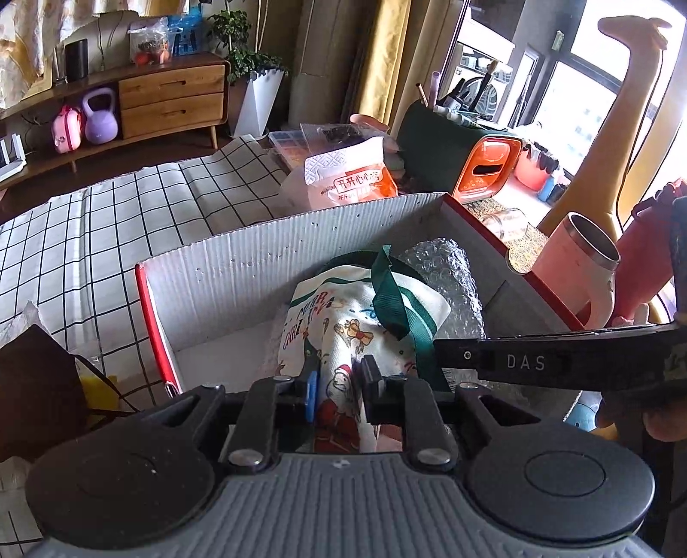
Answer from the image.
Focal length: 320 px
**Can you tell me whether pixel x=455, y=57 or pixel x=520, y=307 is closer to the camera?**
pixel x=520, y=307

**How far from the camera would you say pixel x=238, y=82 is? Round it.**
~48 in

**How far is pixel x=520, y=307 to pixel x=302, y=394? Round it.**
~9 in

